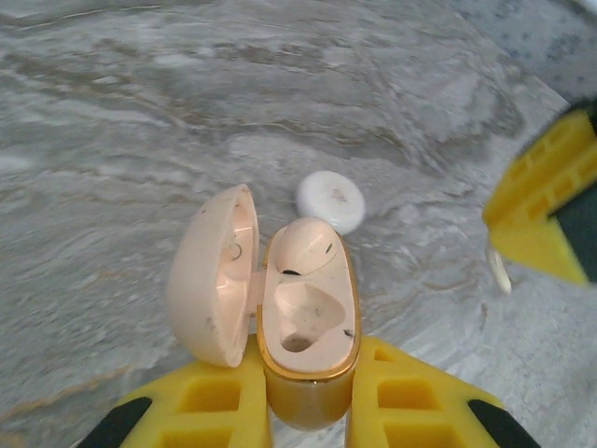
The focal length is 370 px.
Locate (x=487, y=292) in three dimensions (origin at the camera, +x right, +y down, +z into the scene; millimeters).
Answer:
(148, 53, 282)

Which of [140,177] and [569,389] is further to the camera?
[569,389]

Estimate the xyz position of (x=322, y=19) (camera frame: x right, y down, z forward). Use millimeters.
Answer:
(31, -247, 438)

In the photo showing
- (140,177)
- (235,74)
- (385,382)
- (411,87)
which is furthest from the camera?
(411,87)

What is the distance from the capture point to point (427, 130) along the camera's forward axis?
382 mm

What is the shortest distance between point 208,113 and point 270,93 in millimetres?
67

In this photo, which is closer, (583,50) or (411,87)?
(411,87)

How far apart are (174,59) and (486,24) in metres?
0.587

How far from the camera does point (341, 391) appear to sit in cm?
7.3

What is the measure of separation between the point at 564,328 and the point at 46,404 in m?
0.349

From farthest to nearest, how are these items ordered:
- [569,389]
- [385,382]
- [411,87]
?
[411,87] → [569,389] → [385,382]

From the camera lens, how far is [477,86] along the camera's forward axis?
489 millimetres

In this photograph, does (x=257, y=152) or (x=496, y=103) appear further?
(x=496, y=103)

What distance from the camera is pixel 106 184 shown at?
0.724ft

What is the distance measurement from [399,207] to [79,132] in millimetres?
239

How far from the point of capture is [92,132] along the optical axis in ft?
0.780

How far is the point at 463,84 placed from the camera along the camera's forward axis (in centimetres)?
47.6

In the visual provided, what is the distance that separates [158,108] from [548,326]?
34.4 cm

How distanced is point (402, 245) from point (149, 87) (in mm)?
227

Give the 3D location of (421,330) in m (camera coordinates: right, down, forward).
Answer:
(0.083, 0.071, 0.242)

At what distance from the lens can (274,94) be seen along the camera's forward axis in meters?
0.326

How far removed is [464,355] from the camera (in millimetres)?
243

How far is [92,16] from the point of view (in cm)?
29.9
